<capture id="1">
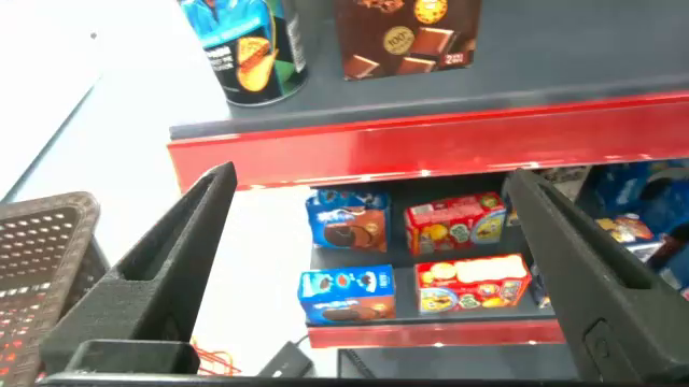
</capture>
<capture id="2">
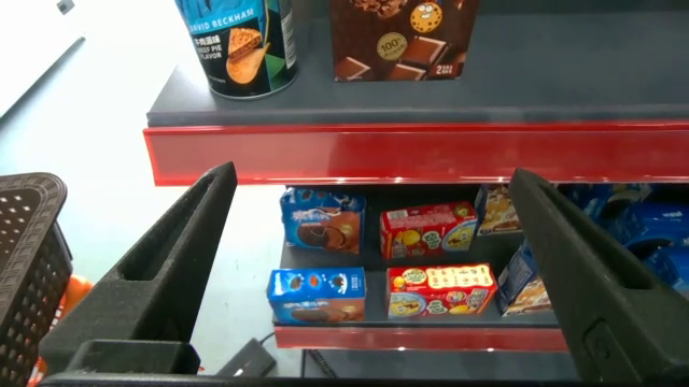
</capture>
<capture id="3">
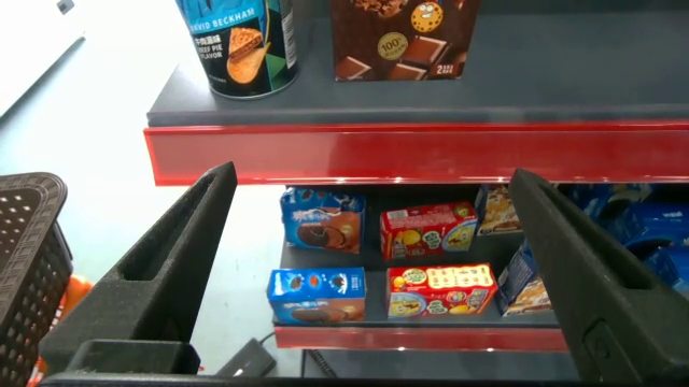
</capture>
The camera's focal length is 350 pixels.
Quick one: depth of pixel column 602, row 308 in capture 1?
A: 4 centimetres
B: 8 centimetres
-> B: 8 centimetres
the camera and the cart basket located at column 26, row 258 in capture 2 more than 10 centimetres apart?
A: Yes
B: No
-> A: Yes
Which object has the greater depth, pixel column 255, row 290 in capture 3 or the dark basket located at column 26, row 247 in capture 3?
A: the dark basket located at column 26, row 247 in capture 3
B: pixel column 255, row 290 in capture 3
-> B: pixel column 255, row 290 in capture 3
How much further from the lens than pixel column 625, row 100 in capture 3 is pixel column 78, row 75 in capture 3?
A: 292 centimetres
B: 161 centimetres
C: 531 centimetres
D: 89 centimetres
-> B: 161 centimetres
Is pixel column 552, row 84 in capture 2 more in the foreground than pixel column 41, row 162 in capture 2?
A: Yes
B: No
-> A: Yes
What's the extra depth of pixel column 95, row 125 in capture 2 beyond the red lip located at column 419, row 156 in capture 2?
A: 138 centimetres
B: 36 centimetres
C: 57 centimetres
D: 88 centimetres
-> A: 138 centimetres
